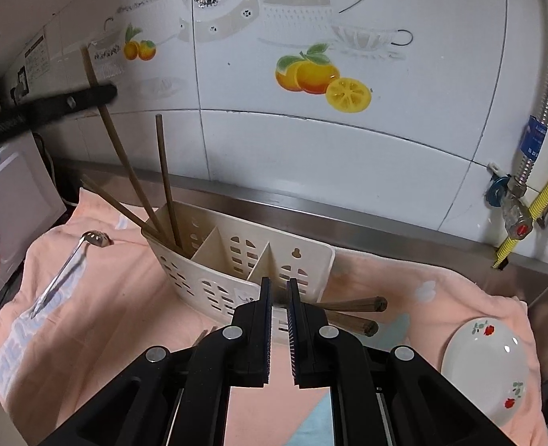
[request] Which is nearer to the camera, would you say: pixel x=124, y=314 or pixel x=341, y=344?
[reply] pixel x=341, y=344
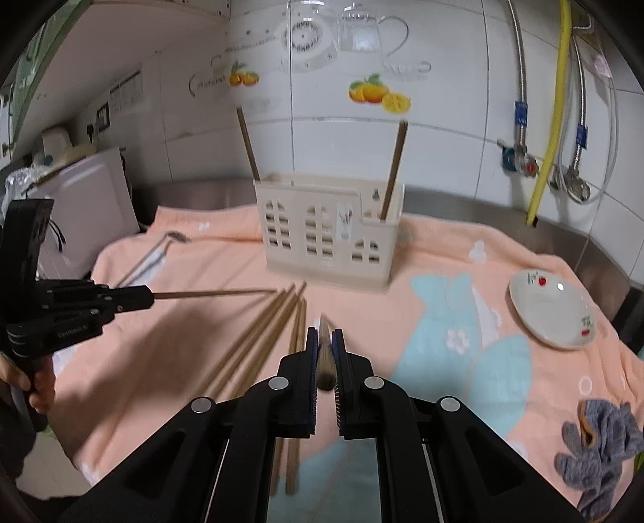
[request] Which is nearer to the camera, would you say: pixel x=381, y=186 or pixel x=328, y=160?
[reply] pixel x=381, y=186
